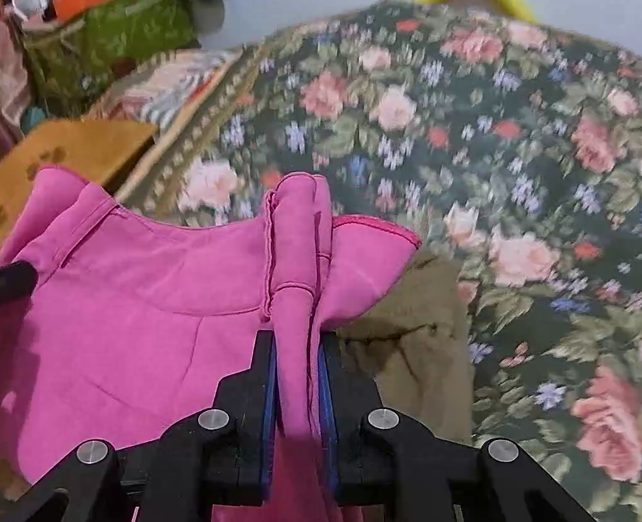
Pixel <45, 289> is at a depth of 172 mm.
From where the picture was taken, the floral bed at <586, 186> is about 276 mm away.
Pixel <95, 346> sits 150 mm from the camera.
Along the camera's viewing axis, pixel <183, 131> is 380 mm out.
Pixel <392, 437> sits 72 mm from the camera.
